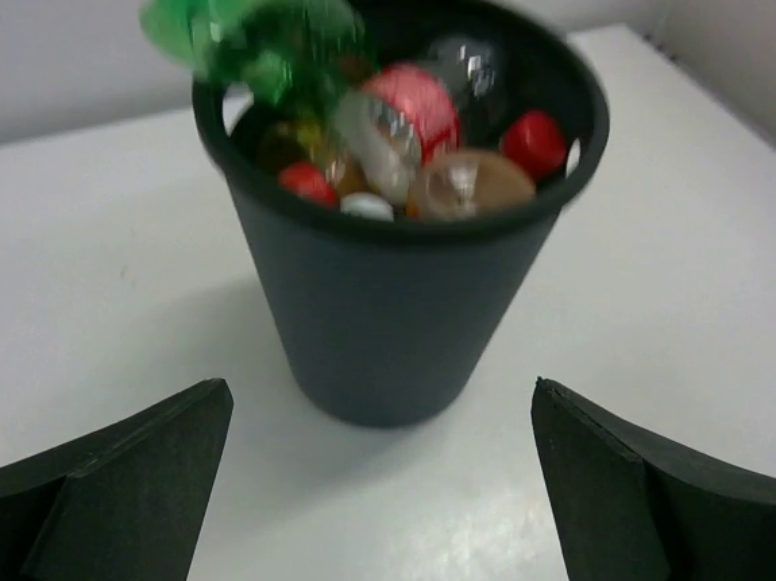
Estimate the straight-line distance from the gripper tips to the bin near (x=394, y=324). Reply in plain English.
Distance from the claw tips to the bin near (x=394, y=324) is estimated at 0.127 metres.
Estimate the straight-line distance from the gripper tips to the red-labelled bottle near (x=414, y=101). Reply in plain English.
Distance from the claw tips to the red-labelled bottle near (x=414, y=101) is estimated at 0.162 metres.
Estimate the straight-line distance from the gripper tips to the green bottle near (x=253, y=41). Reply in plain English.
Distance from the claw tips to the green bottle near (x=253, y=41) is estimated at 0.156 metres.
